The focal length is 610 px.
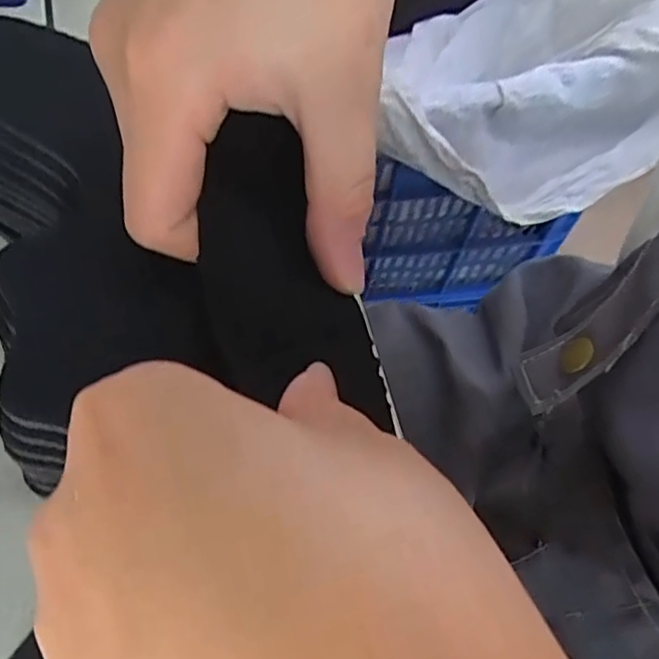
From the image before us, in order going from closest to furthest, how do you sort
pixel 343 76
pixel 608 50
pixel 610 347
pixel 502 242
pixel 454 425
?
pixel 343 76 < pixel 610 347 < pixel 454 425 < pixel 608 50 < pixel 502 242

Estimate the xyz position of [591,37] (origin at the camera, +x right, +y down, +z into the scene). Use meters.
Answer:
(0.245, -0.270, 0.718)

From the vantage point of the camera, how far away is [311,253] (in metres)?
0.19

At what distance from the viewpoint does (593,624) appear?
286mm

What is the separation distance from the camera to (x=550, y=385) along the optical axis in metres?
0.28

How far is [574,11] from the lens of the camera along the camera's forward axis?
751 mm

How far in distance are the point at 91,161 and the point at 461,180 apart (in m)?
0.47

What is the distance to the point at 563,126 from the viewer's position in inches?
26.84

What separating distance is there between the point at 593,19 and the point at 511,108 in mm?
157

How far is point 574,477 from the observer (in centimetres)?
30.2

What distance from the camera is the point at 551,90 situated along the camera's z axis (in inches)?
25.82

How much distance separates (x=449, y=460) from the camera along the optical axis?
0.36 meters

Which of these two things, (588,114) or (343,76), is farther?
(588,114)

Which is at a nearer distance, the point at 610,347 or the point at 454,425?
the point at 610,347

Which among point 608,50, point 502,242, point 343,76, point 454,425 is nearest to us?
point 343,76

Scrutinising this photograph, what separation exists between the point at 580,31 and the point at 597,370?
0.58 meters

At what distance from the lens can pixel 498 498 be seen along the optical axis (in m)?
0.33

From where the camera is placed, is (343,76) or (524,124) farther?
(524,124)

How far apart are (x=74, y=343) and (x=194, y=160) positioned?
0.06 metres

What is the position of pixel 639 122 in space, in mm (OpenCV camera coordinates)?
(288, -183, 695)

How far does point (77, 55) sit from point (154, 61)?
10.7 centimetres

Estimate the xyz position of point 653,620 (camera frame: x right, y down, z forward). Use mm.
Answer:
(139, 130, 269)

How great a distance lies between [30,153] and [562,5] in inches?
27.64
